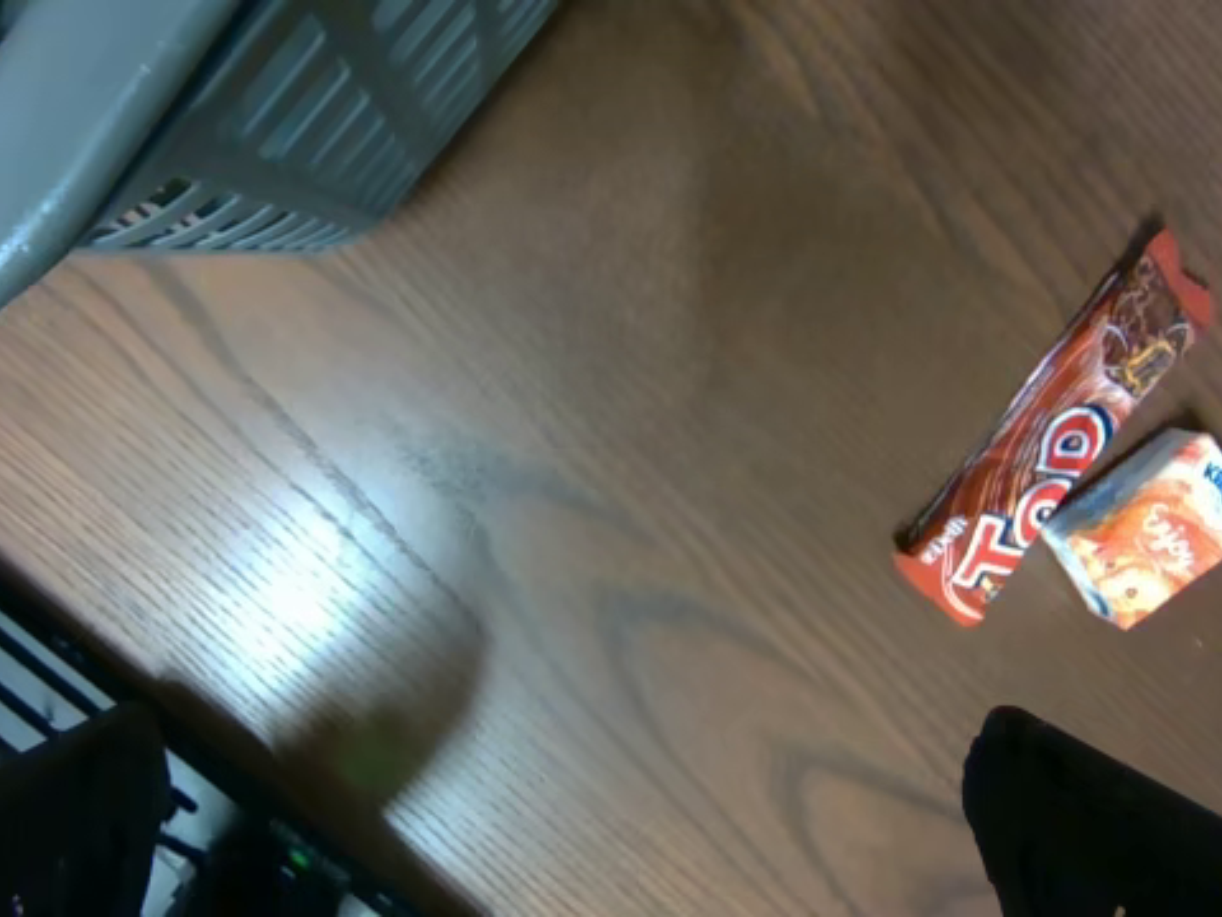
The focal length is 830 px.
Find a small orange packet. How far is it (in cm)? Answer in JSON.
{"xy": [1144, 533], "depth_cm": 33.4}
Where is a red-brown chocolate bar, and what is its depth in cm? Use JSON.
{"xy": [1144, 319], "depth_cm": 33.5}
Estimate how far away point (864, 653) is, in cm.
37.5
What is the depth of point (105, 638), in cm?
37.5
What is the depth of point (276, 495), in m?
0.367
